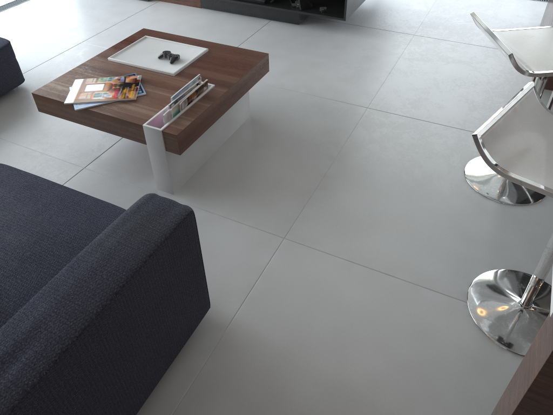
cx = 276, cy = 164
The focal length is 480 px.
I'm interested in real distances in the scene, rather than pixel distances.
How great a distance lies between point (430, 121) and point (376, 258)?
1.03 m

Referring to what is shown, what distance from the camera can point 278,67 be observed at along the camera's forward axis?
305cm

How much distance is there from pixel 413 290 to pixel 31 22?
137 inches

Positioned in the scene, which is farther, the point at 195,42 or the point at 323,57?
the point at 323,57

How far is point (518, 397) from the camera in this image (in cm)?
99

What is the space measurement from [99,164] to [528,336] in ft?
6.27

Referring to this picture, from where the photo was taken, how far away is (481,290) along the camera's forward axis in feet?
5.50

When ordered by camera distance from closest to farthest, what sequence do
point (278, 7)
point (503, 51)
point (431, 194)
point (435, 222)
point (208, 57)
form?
point (503, 51) < point (435, 222) < point (431, 194) < point (208, 57) < point (278, 7)

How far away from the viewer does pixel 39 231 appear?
1.50m

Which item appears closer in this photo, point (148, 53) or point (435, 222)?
point (435, 222)

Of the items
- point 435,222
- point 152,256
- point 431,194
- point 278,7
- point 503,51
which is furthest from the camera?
point 278,7

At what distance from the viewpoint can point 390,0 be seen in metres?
3.95

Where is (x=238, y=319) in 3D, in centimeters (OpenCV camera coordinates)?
(-13, 52, 162)

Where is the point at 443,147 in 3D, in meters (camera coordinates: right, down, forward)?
(0.82, -0.08, 2.35)

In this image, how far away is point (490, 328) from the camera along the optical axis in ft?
5.12

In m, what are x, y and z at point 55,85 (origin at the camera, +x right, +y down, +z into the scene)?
(-1.02, -0.37, 2.21)

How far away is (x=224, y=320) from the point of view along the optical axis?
1.61 metres

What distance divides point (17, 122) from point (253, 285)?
172 cm

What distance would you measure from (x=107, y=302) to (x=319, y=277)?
2.82 feet

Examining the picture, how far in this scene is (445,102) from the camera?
2.68m

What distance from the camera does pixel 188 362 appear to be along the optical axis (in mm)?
1496

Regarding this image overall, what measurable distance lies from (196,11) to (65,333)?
323 centimetres

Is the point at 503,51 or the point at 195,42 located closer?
the point at 503,51
